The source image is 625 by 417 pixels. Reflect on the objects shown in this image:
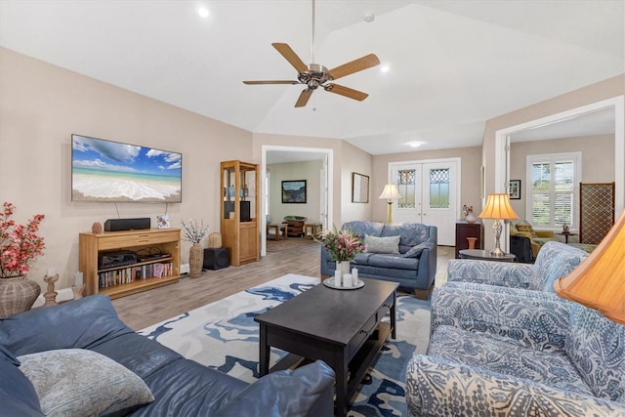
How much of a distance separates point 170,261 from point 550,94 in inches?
223

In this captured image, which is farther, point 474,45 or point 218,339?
point 474,45

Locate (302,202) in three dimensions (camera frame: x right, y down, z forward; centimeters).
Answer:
(-33, -19, 937)

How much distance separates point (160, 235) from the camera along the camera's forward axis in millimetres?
3977

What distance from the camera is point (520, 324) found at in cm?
163

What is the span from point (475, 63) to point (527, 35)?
672mm

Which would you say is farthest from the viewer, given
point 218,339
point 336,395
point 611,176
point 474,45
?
point 611,176

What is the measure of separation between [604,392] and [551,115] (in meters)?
3.91

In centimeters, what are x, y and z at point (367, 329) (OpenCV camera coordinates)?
(36, 78, 188)

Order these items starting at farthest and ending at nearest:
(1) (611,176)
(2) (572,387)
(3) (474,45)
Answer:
(1) (611,176), (3) (474,45), (2) (572,387)

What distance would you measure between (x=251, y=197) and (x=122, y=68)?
2.91 meters

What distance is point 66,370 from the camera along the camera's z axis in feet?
3.16

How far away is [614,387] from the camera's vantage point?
1.03m

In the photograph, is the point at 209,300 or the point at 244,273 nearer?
the point at 209,300

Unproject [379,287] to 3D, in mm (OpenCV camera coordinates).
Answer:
(571, 675, 2477)

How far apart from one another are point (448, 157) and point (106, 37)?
24.3ft

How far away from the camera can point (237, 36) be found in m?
3.66

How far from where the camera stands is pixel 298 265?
5273 mm

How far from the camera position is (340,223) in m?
6.50

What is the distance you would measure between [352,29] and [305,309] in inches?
141

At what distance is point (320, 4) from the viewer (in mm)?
3322

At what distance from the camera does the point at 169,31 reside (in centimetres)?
333

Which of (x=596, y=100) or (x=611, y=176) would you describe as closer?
(x=596, y=100)
